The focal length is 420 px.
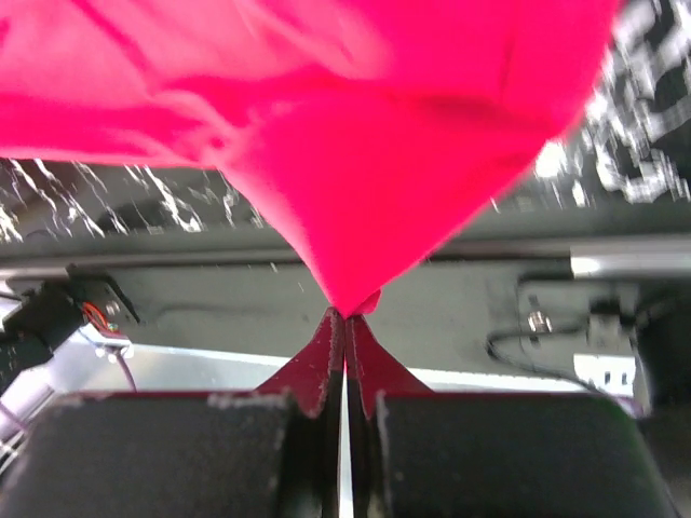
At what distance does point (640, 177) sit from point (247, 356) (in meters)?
0.386

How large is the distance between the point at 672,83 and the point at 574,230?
0.095 meters

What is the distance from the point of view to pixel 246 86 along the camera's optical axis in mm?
246

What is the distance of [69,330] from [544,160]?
523 millimetres

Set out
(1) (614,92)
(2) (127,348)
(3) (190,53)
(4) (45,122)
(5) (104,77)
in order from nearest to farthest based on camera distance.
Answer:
1. (1) (614,92)
2. (3) (190,53)
3. (5) (104,77)
4. (4) (45,122)
5. (2) (127,348)

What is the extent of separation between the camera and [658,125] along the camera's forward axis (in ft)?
0.674

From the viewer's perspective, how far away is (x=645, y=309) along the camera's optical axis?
254mm

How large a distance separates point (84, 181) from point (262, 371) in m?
0.258

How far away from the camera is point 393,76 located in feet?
0.704

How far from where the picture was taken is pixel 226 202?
334mm

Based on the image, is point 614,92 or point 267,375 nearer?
point 614,92

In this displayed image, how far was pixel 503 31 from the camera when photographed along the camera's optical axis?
0.637 ft

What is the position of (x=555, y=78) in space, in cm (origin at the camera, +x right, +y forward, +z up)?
(9.9, 20.1, 8.9)

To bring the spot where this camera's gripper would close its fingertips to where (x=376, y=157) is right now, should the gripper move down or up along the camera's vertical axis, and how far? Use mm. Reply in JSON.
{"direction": "up", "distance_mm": 75}

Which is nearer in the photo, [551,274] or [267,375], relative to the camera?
[551,274]

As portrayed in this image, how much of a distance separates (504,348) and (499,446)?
31.9 centimetres

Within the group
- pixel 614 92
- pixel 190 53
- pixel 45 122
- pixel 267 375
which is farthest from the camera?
pixel 267 375

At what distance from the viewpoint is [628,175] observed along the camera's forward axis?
0.224m

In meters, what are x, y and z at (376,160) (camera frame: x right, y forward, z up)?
(0.014, 0.221, 0.054)

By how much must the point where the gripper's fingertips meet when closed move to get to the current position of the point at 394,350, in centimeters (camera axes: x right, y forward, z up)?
(4.1, 22.2, -5.7)

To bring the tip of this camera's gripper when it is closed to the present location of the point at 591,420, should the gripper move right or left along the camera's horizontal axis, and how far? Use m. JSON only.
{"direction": "right", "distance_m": 0.020}

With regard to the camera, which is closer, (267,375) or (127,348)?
(267,375)

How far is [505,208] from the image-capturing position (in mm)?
261

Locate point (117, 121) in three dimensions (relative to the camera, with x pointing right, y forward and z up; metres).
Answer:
(-0.158, 0.285, 0.097)

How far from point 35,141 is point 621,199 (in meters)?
0.396

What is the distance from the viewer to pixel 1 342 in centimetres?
42.1

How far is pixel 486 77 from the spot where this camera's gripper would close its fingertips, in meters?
0.140
